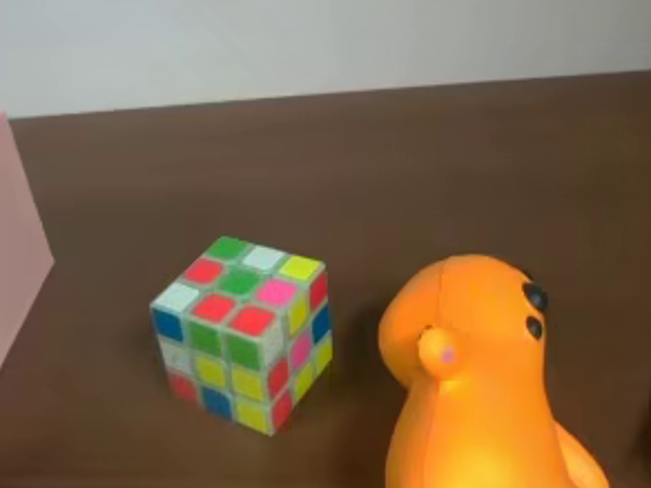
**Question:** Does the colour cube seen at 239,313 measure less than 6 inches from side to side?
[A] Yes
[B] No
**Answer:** [A]

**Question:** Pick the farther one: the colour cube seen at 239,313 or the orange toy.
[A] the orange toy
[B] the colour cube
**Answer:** [B]

